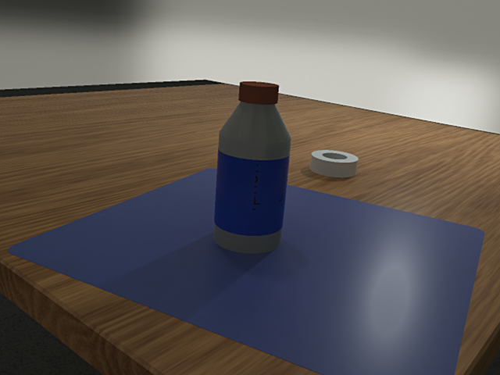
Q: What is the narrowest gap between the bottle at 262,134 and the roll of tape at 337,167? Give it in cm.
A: 19.4 cm
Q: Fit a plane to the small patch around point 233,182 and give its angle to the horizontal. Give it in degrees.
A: 90°
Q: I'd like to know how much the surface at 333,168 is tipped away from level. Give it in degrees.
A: 90°
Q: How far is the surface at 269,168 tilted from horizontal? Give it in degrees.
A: 90°
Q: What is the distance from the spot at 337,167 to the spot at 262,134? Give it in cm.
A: 25.9 cm
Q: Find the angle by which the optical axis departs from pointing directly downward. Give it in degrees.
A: 72°
